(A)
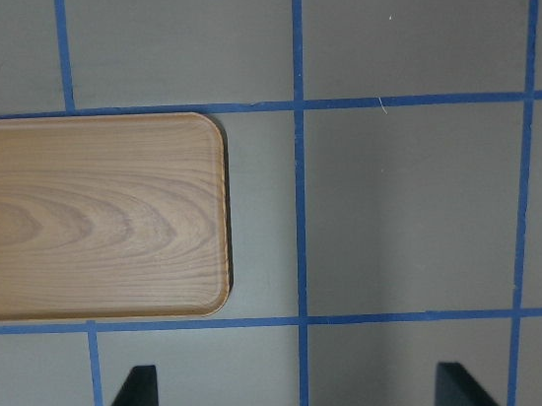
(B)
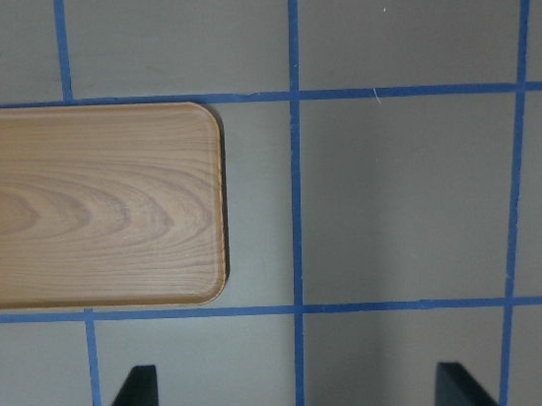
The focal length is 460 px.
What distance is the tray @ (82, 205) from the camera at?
Around 49.9cm
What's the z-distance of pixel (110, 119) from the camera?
Around 48.7cm
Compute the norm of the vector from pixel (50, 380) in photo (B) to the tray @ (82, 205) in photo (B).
Around 21.7cm
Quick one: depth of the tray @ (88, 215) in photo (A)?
Around 49.5cm
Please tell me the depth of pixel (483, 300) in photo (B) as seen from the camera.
Around 52.8cm
